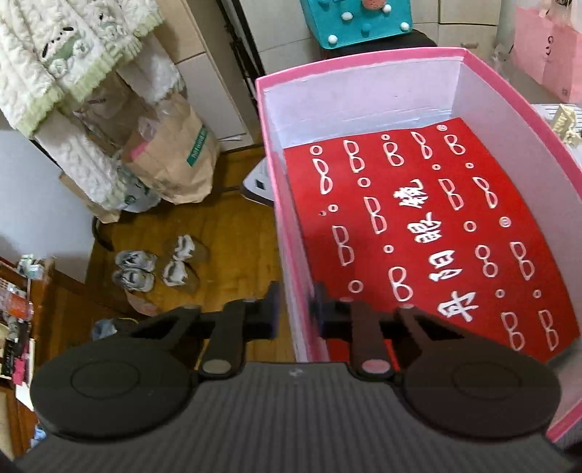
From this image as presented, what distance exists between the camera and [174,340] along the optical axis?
0.066 meters

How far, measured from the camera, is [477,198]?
0.596 ft

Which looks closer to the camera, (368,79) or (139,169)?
(368,79)

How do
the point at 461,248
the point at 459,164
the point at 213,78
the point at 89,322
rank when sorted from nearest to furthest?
the point at 461,248 < the point at 459,164 < the point at 89,322 < the point at 213,78

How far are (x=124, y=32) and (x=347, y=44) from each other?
67.6 cm

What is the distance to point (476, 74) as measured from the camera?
0.565 feet

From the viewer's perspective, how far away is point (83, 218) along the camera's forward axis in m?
1.108

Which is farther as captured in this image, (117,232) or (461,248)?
(117,232)

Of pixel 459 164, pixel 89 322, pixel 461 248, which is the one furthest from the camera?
pixel 89 322

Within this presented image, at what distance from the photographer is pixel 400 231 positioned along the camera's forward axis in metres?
0.188

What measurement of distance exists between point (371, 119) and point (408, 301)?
0.556 feet

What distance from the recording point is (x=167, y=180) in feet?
2.879

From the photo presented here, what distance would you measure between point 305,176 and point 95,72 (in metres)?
0.647

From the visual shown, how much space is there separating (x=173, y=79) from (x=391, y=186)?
0.998 metres

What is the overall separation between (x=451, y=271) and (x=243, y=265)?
3.057 feet

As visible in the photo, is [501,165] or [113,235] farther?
[113,235]

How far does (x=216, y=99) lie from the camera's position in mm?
1050

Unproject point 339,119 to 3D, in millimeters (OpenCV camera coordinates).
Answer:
(41, -98, 235)

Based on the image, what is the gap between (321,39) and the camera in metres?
0.614

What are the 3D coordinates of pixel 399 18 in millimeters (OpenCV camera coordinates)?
(302, -596, 566)

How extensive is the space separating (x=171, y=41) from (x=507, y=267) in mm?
1135

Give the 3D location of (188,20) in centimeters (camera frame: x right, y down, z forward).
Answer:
(-38.6, -73.6, 71.0)

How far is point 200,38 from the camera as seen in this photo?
2.583 feet
